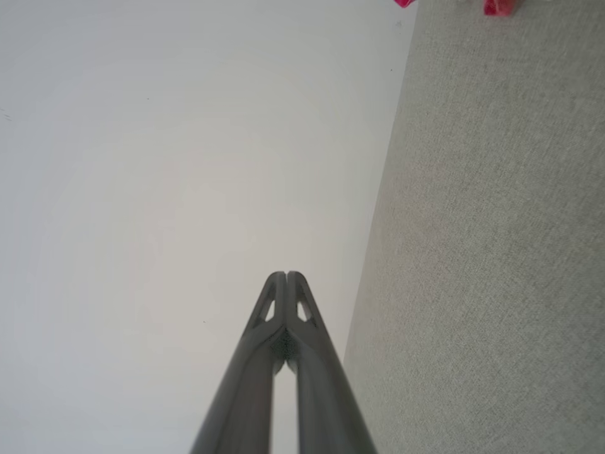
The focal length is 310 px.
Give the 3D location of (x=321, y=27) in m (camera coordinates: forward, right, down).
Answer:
(0.492, 0.031, -0.320)

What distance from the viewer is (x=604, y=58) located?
4.87 inches

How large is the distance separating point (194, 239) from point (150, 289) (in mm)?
154

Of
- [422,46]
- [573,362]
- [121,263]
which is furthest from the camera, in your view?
[121,263]

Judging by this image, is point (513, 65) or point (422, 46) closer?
point (513, 65)

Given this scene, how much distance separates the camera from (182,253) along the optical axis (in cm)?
60.0

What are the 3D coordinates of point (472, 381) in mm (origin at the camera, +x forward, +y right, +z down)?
(207, 111, 101)

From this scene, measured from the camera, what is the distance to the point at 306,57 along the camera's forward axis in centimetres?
50.7

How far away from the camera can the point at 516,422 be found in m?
0.171

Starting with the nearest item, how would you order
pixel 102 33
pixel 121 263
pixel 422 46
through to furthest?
1. pixel 422 46
2. pixel 102 33
3. pixel 121 263

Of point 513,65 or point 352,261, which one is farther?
point 352,261

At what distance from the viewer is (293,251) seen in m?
0.633

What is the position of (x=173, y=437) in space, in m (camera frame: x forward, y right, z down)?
(0.824, -0.354, 0.580)

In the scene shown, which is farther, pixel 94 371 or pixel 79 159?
pixel 94 371

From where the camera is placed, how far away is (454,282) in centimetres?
22.7

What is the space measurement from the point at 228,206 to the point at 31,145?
0.339 metres

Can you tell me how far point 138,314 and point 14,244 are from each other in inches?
10.52

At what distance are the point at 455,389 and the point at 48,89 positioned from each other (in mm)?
641

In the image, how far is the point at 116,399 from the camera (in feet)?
2.425

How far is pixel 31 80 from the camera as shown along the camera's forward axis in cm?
43.5

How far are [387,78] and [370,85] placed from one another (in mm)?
30

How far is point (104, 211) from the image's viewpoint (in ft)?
1.794

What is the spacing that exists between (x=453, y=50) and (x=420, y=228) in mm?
143
